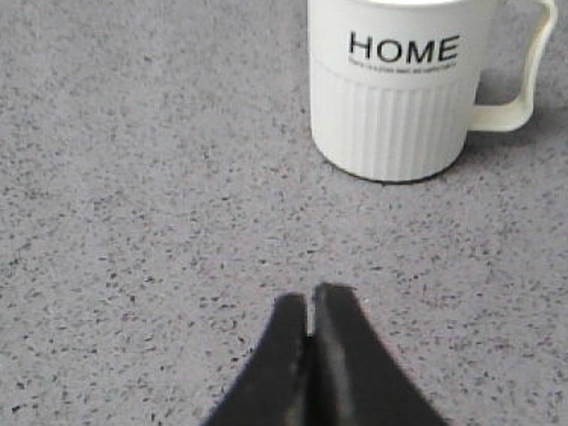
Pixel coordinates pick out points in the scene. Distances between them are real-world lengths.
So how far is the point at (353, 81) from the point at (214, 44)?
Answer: about 14.3 cm
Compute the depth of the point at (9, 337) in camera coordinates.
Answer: about 28.2 cm
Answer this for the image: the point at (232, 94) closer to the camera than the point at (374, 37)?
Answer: no
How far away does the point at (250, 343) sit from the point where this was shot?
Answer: about 28.0 cm
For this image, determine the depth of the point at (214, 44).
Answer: about 42.6 cm
